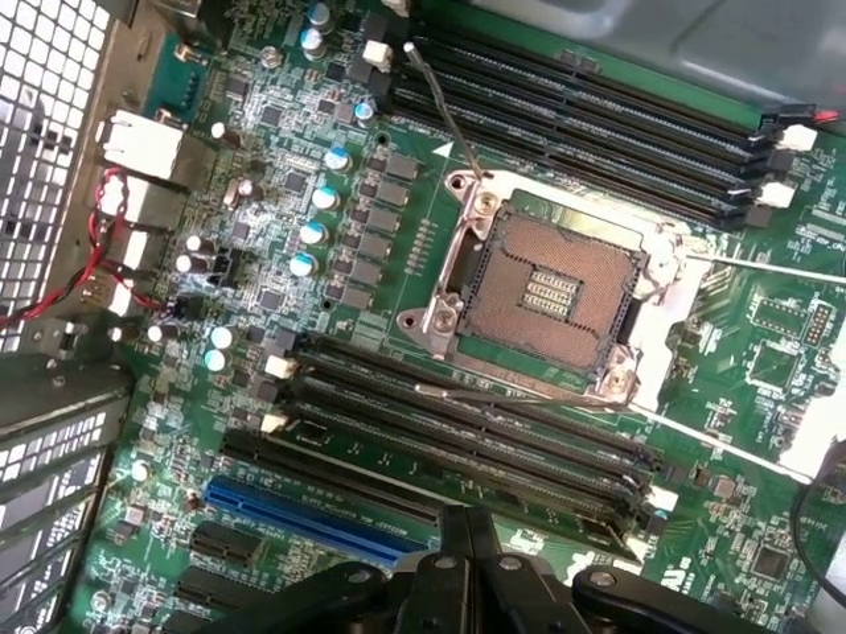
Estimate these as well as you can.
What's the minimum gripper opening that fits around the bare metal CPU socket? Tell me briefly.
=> My estimate is 5.9 cm.
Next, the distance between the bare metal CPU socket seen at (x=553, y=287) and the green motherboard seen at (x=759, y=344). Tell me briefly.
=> The distance is about 8.4 cm.
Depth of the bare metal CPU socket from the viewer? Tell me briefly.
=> I'd estimate 20.1 cm.
